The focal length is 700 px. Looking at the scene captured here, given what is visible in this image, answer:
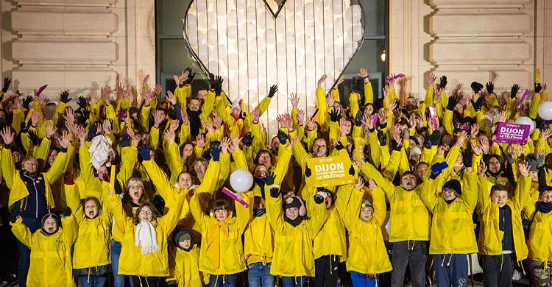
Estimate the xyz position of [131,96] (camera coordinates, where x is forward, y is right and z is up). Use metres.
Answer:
(11.59, -2.39, 0.79)

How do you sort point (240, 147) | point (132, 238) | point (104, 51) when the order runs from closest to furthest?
point (132, 238) → point (240, 147) → point (104, 51)

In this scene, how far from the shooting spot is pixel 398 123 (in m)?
9.64

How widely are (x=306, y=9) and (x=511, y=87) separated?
3756mm

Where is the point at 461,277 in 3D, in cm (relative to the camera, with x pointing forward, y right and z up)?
(775, 206, -148)

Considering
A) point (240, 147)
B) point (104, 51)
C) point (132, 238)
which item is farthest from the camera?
point (104, 51)

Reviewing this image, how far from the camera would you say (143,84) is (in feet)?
38.0

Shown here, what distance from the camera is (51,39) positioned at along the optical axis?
38.2 ft

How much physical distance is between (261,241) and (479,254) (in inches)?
99.6

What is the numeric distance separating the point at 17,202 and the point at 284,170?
3162 millimetres

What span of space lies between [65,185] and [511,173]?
17.7 feet

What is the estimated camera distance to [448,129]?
34.0ft

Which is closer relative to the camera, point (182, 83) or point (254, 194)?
point (254, 194)

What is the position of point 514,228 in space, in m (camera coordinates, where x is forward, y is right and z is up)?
(7.99, 2.73, -0.97)

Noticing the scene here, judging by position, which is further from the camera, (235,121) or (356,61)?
(356,61)

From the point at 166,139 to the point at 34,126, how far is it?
7.00 ft

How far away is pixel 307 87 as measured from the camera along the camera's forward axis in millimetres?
11891

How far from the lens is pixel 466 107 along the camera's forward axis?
1087cm

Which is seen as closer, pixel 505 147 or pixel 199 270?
pixel 199 270

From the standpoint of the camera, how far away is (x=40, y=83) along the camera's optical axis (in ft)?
38.1

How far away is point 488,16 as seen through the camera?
12047mm

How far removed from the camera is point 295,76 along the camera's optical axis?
468 inches

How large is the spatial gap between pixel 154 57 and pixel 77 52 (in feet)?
4.19
